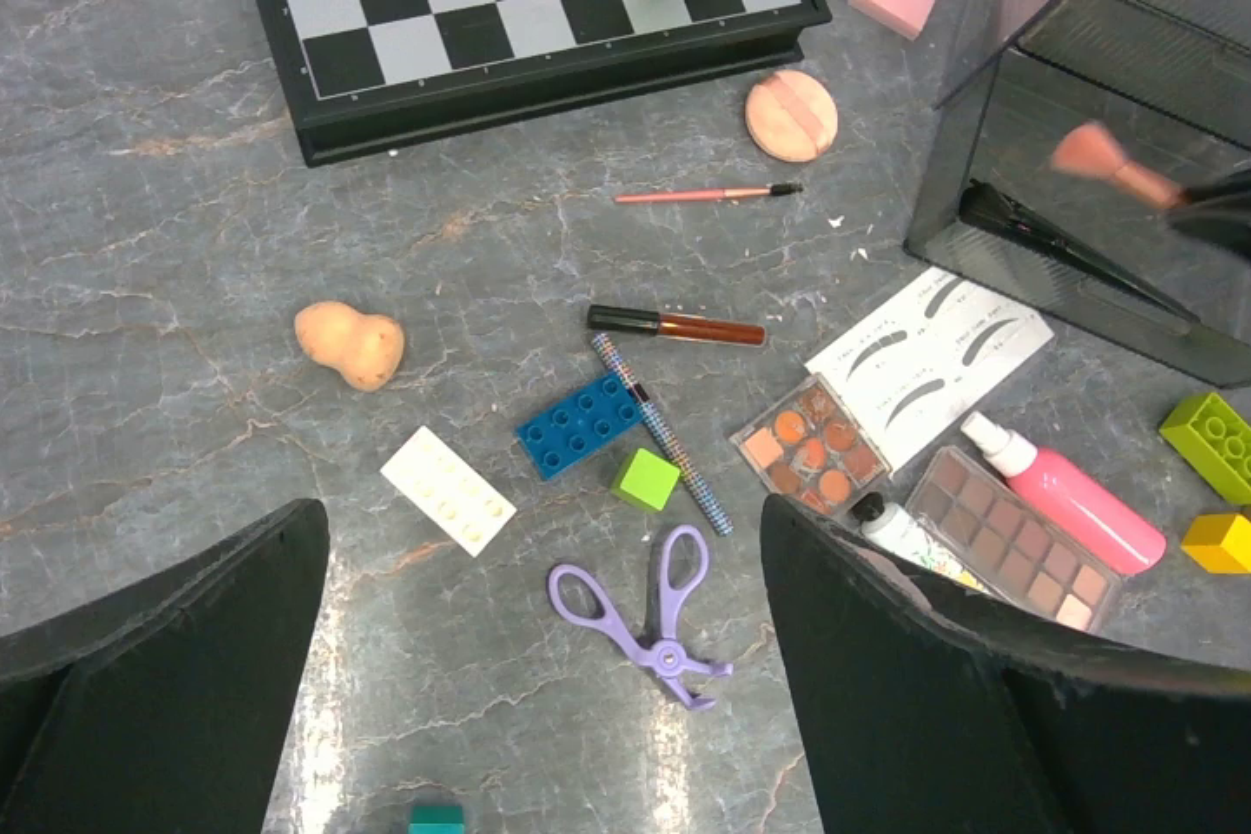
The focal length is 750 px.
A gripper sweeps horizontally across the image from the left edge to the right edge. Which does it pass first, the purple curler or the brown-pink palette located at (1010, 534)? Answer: the purple curler
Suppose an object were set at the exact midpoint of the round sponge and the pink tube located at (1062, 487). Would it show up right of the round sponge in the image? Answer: yes
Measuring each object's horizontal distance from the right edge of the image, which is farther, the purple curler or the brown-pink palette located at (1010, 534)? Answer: the purple curler
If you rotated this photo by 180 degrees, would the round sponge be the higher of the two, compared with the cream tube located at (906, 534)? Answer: no
